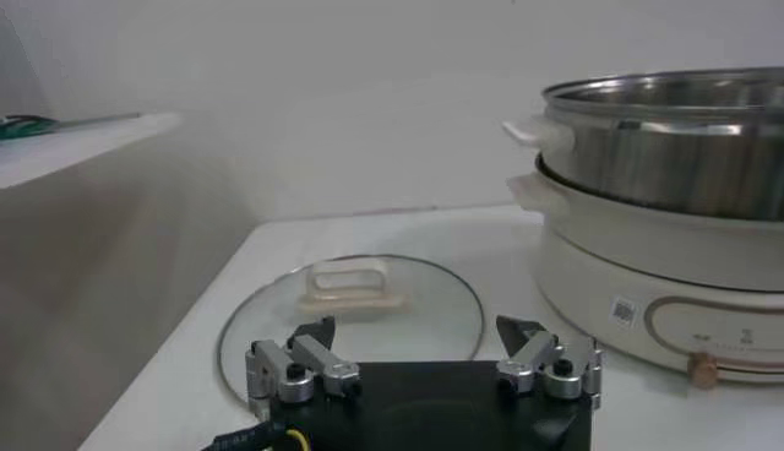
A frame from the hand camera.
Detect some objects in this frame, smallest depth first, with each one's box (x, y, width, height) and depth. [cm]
stainless steel steamer pot: [505, 67, 279, 155]; 25.8 cm
white electric cooker: [508, 165, 276, 222]; 29.9 cm
white shelf: [0, 113, 180, 76]; 32.9 cm
glass pot lid: [217, 255, 267, 147]; 45.9 cm
green object: [0, 115, 59, 26]; 47.3 cm

